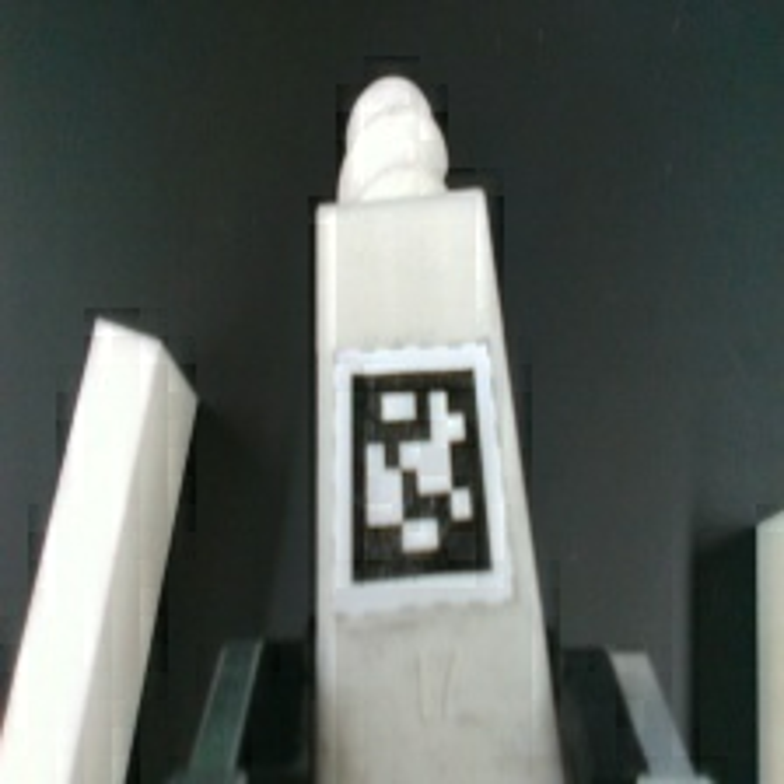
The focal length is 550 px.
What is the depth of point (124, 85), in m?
0.210
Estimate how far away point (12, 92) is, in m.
0.210
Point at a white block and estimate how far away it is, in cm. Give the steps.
Location: (92, 607)
Edges: (42, 550), (162, 574)
Span in pixels = √((162 − 42)² + (574 − 550)²) = 122 px
True span ≈ 3.3 cm
Distance = focal length × true span ÷ span in pixels = 550 × 3.3 ÷ 122 = 14.9 cm
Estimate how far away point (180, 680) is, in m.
0.170
